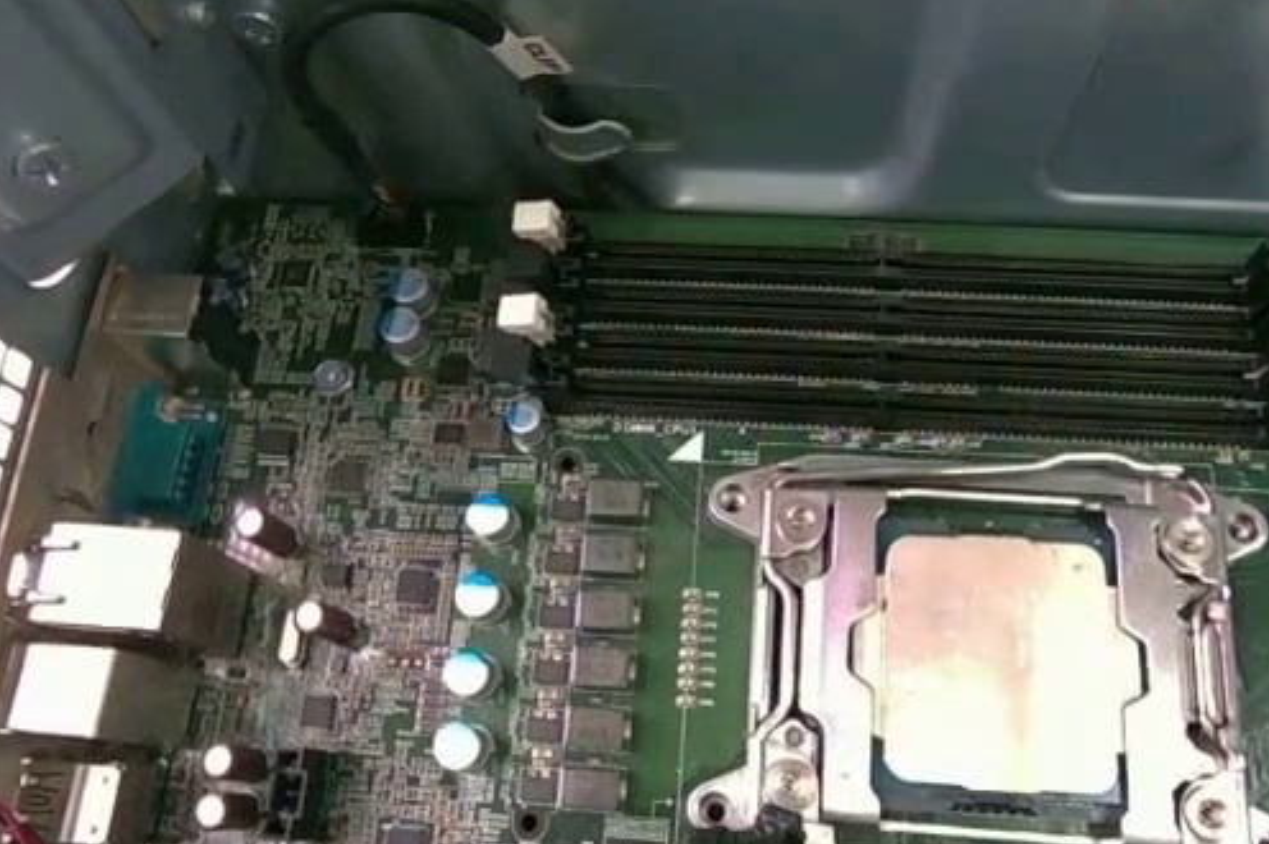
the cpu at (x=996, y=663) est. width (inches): 1.9
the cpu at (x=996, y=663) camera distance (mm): 176
